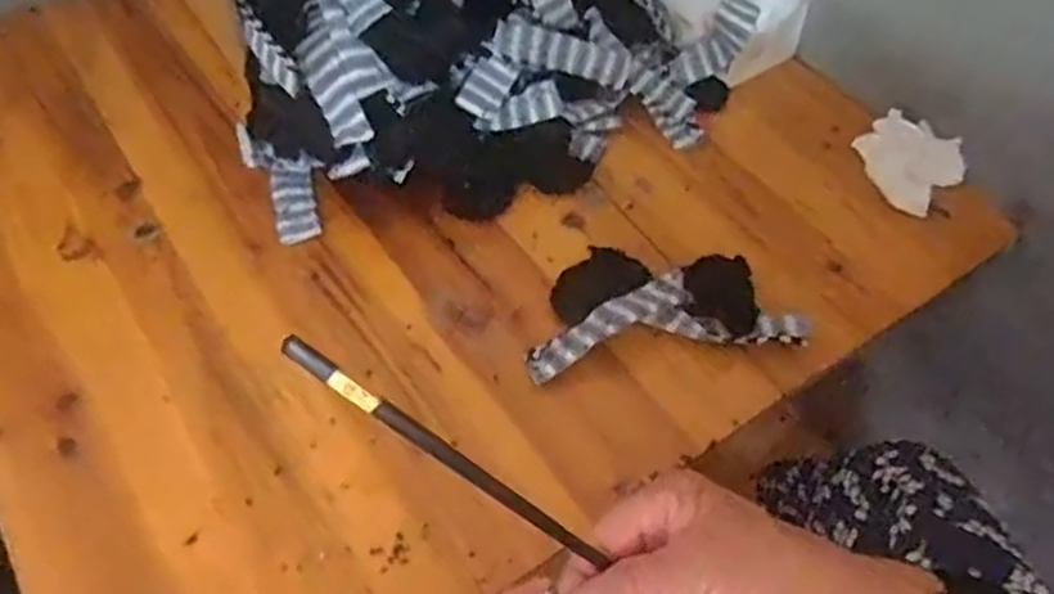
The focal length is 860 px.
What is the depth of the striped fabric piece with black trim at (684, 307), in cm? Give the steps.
Endpoints: (525, 363), (805, 319)
Actual span: about 21.3 cm
Span in the image = sqrt((805 - 525)^2 + (363 - 319)^2) = 283 px
Distance from the camera = focal length * actual span / span in the image = 860 * 21.3 / 283 = 64.7 cm
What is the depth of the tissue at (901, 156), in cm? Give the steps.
Endpoints: (887, 111), (958, 184)
Actual span: about 8.6 cm
Span in the image = sqrt((958 - 887)^2 + (184 - 111)^2) = 102 px
Distance from the camera = focal length * actual span / span in the image = 860 * 8.6 / 102 = 72.5 cm
